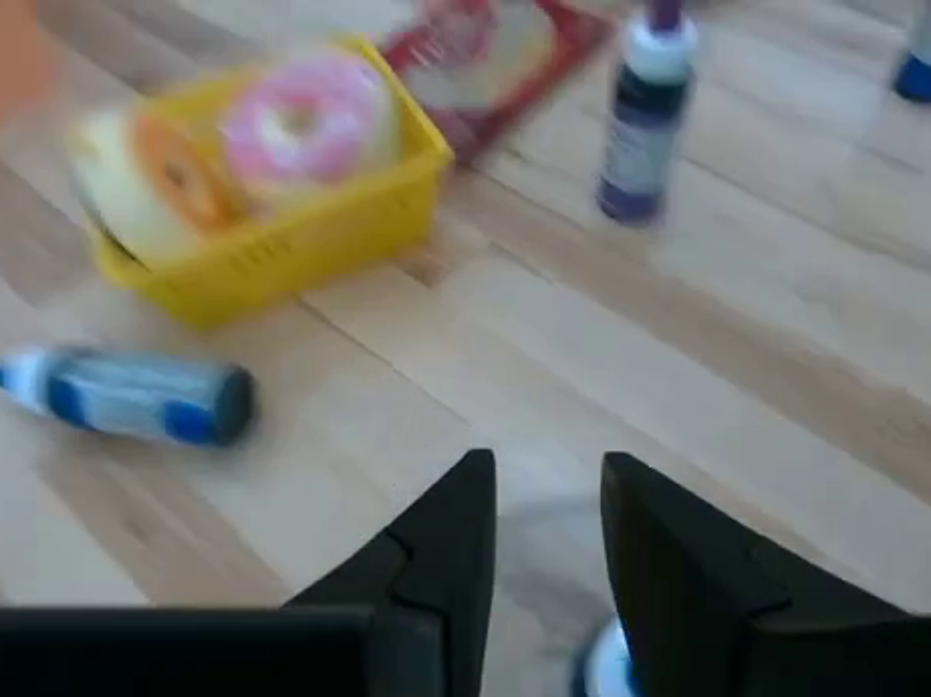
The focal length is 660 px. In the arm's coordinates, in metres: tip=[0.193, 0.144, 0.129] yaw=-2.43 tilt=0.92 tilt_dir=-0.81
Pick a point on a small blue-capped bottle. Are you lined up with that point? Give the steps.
Small blue-capped bottle: pixel (599, 683)
Where the gripper would land if it went straight down: (542, 636)
Gap right in the picture ≈ 0.018 m
Gap up in the picture ≈ -0.018 m
Picture right, in the arm's axes = (cos(yaw), sin(yaw)) = (cos(-2.43), sin(-2.43)) = (-0.757, -0.653)
Picture up, in the arm's axes = (-sin(yaw), cos(yaw)) = (0.653, -0.757)
Move = gap right × picture right + gap up × picture up = 0.018 × (-0.757, -0.653) + (-0.018) × (0.653, -0.757) = (-0.025, 0.002) m
Target = tip + move = (0.193, 0.144) + (-0.025, 0.002) = (0.168, 0.146) m
Length of the move = √((-0.025)² + 0.002²) = 0.025 m
Lined up (within 0.02 m)? 0.025 ≥ 0.02, so no
